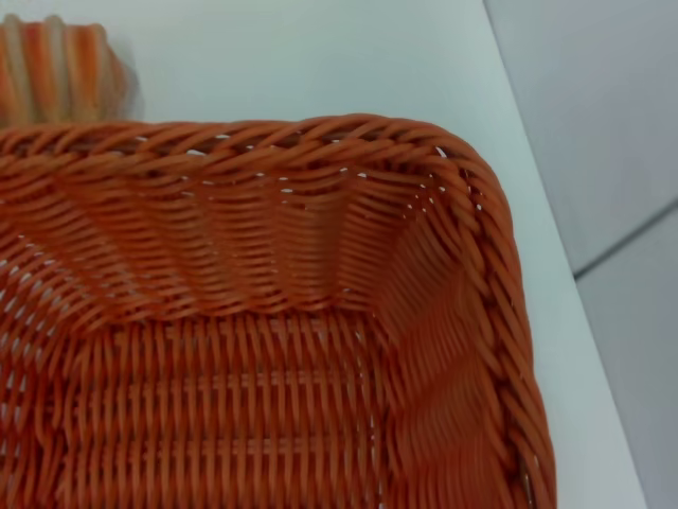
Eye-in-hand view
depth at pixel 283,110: 34.5 centimetres
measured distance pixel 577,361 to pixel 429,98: 16.2 centimetres
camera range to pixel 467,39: 38.1 centimetres
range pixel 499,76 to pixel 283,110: 12.8 centimetres
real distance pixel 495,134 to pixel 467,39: 6.4 centimetres
